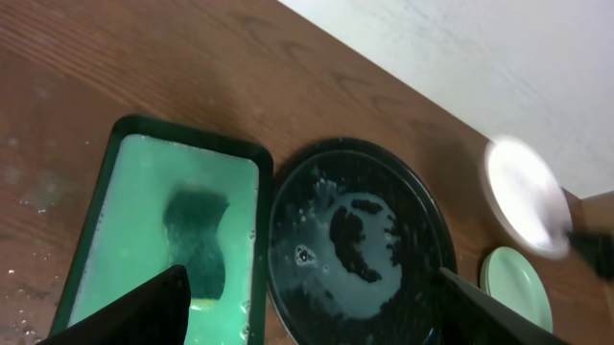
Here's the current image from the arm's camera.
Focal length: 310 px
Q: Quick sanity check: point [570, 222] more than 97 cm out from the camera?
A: Nope
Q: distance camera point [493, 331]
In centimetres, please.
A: 6.3 cm
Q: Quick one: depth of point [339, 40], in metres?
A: 0.639 m
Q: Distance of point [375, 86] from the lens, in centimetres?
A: 64.4 cm
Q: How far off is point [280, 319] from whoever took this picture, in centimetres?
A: 38.0 cm
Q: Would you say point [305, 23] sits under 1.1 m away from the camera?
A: Yep
